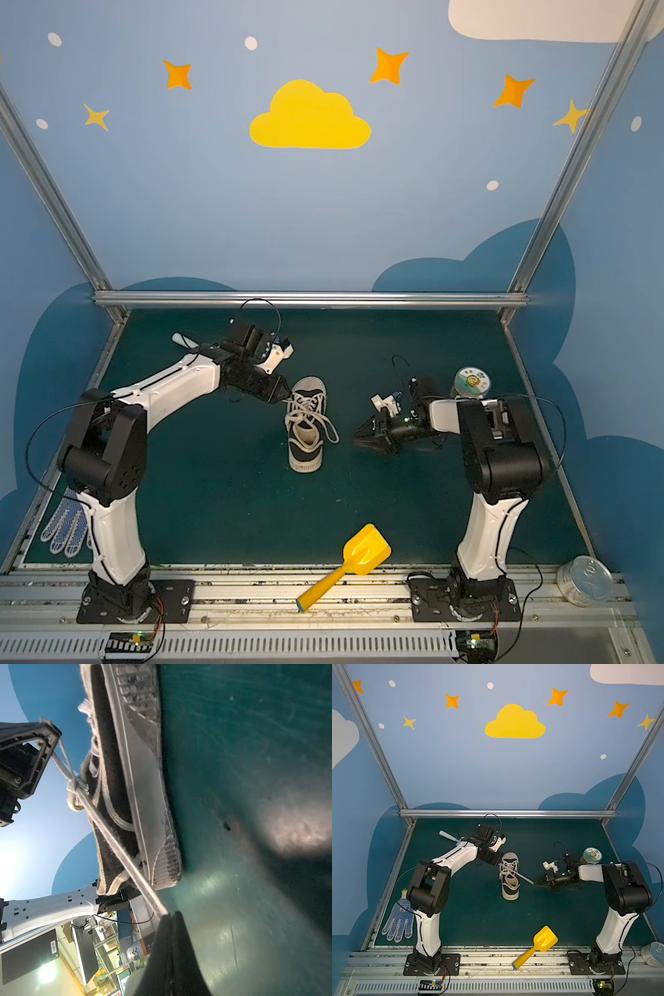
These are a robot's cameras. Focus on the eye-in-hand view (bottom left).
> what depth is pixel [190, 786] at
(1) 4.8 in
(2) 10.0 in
1
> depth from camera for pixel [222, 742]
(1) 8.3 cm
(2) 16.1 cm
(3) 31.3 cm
1
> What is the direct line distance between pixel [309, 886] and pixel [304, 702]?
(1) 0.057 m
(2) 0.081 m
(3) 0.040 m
1
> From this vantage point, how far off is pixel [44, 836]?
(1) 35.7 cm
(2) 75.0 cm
2
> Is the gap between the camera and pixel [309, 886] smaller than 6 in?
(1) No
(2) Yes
2
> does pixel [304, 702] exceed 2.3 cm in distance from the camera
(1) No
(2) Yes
2
